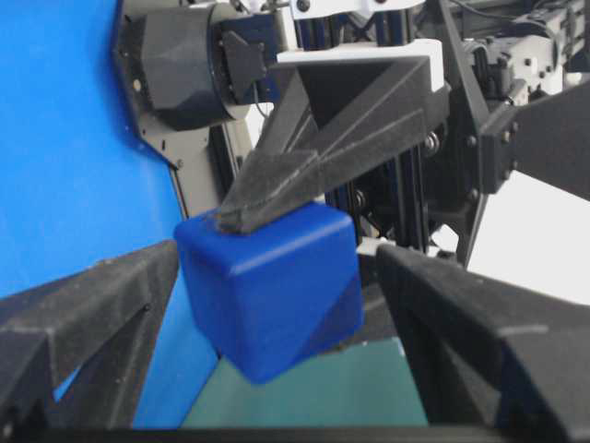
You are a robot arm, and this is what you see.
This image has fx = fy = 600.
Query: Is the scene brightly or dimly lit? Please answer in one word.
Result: Brightly
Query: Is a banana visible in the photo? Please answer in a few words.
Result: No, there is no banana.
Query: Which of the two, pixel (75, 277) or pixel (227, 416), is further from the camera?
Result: The farther one is pixel (227, 416).
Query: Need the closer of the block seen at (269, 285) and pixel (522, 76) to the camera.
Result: Pretty sure it's the block seen at (269, 285).
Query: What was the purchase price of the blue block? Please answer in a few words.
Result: The photo cannot show that.
